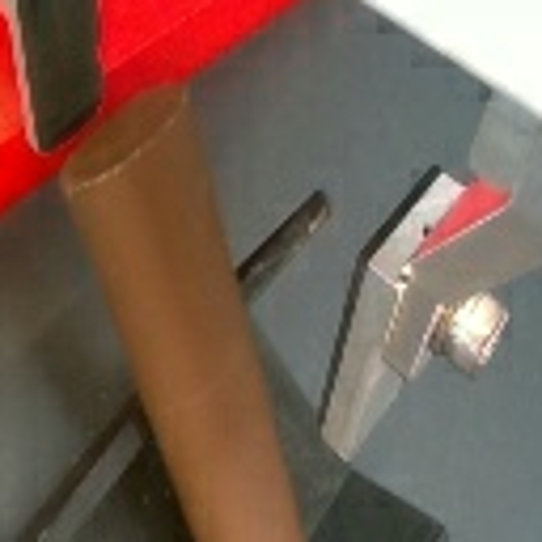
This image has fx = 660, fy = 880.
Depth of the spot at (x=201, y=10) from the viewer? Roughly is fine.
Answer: about 9 inches
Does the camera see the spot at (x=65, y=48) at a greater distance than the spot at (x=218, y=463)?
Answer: no
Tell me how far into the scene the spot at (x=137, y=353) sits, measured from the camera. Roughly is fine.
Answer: about 6 inches
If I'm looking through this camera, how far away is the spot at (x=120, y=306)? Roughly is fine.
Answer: about 6 inches
